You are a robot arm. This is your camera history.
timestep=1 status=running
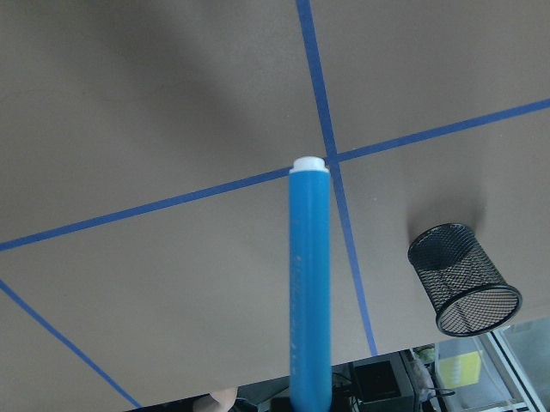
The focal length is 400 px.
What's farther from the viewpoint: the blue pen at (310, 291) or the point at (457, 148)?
point at (457, 148)

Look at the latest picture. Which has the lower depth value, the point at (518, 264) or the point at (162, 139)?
point at (162, 139)

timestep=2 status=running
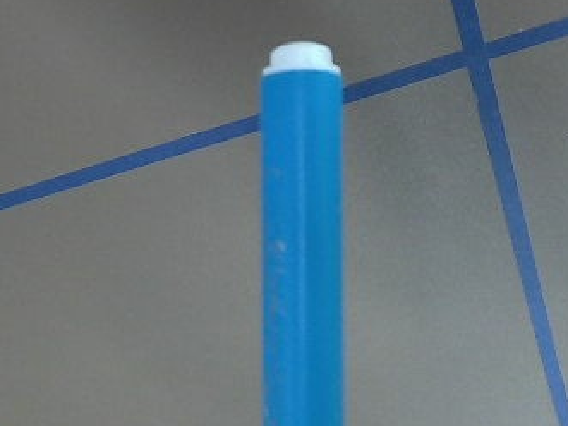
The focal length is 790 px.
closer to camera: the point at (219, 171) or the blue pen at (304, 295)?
blue pen at (304, 295)

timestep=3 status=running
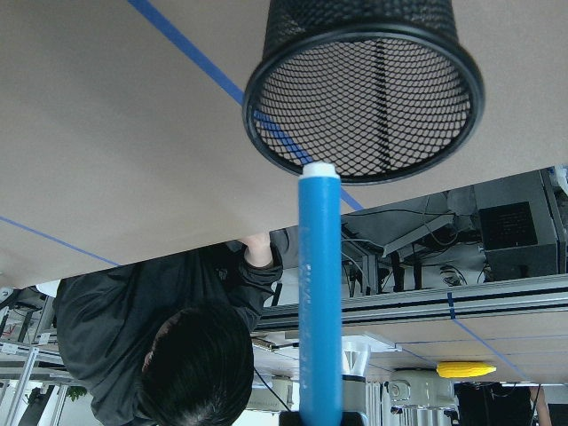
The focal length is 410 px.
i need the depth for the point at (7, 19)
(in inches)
10

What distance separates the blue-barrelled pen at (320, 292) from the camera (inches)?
5

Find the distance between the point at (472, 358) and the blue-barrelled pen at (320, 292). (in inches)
56

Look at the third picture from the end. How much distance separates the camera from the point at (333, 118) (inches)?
14

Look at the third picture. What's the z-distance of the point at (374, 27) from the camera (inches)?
5

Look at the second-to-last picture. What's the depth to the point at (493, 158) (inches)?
17

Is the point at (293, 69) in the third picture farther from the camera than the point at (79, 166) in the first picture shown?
no

